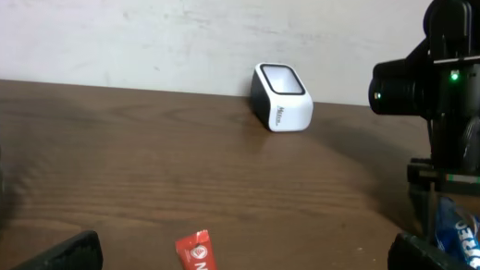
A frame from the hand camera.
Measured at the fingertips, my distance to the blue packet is 327 mm.
